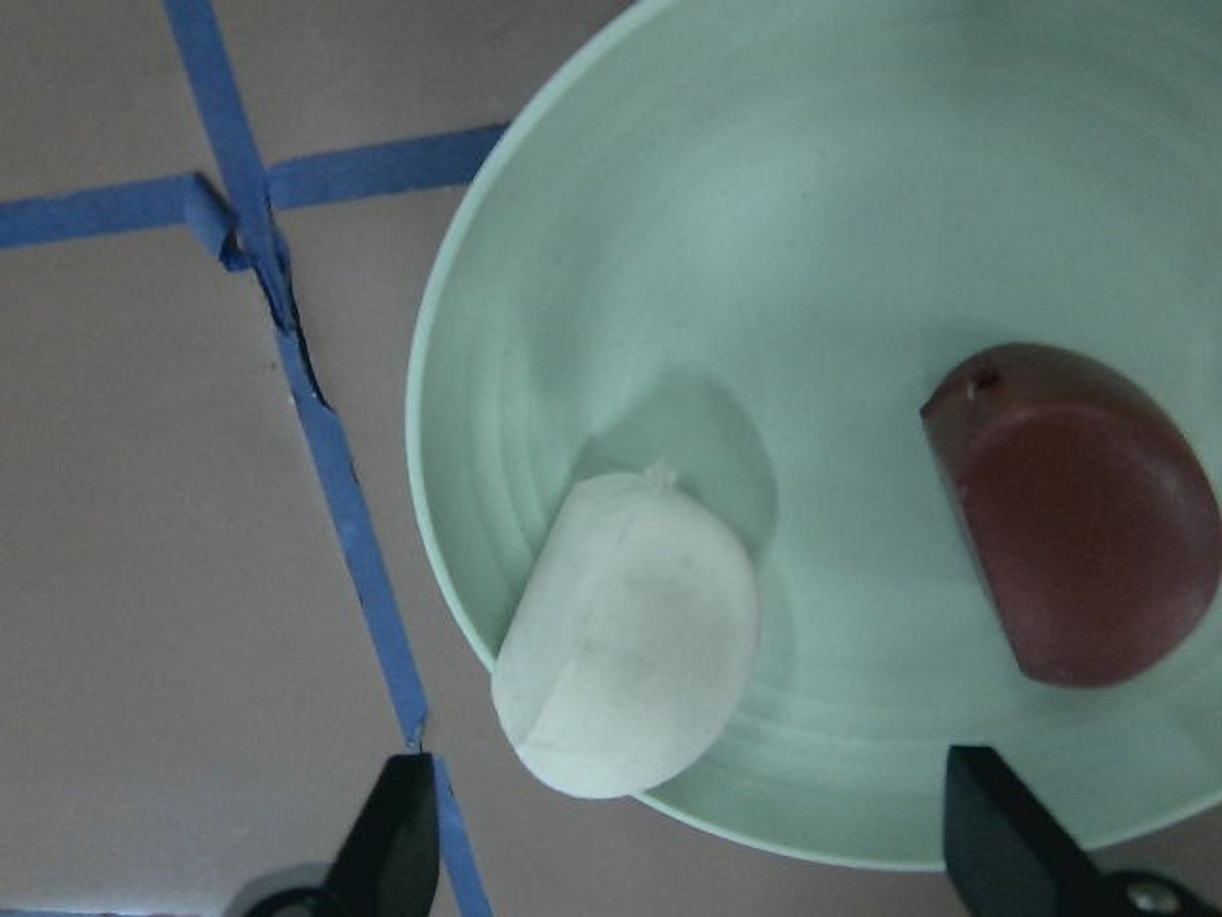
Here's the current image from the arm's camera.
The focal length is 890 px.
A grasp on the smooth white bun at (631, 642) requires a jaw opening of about 5.1cm.
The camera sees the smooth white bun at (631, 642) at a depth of 16.6cm.
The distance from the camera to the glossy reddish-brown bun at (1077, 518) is 14.7cm.
